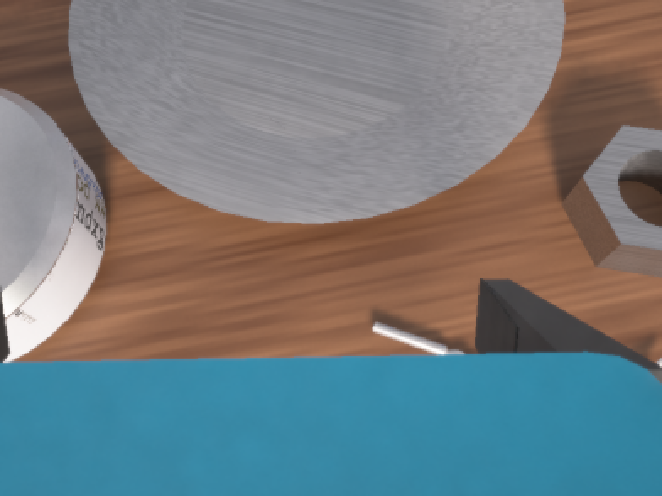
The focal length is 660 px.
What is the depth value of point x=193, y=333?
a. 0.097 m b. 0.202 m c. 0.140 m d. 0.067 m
b

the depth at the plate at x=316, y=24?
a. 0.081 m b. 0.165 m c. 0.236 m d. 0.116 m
c

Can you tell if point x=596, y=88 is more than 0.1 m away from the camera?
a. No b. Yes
b

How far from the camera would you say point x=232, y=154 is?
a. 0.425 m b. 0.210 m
b

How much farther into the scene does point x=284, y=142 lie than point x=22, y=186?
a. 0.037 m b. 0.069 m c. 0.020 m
a

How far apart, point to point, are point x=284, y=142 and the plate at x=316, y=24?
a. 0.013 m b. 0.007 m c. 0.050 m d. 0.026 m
c

